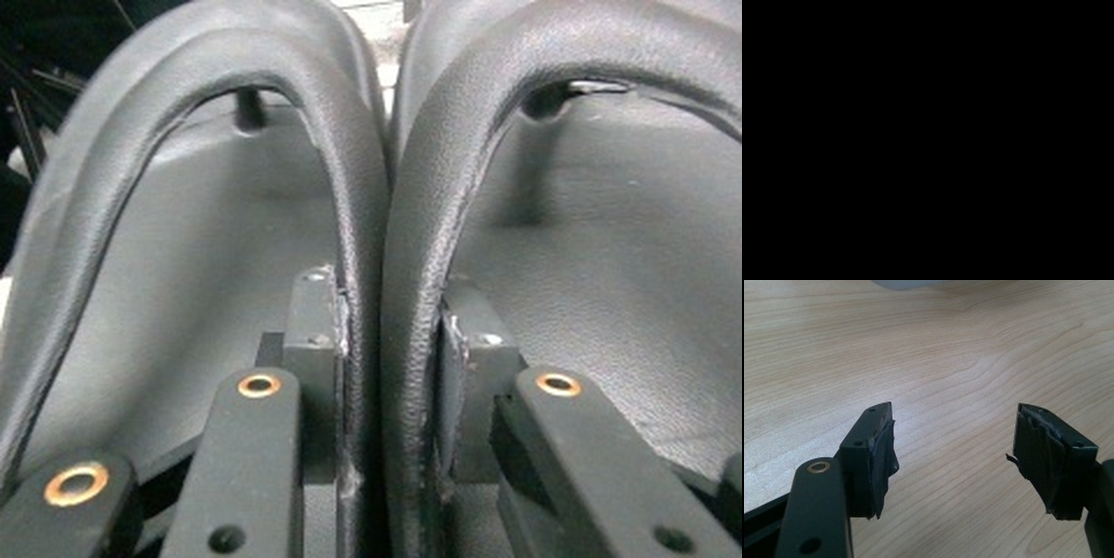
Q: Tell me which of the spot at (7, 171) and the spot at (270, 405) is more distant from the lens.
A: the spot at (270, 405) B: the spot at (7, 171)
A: B: the spot at (7, 171)
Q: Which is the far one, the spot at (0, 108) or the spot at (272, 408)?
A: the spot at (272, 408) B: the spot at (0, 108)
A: B: the spot at (0, 108)
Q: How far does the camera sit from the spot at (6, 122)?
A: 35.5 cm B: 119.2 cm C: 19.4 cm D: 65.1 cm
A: B: 119.2 cm
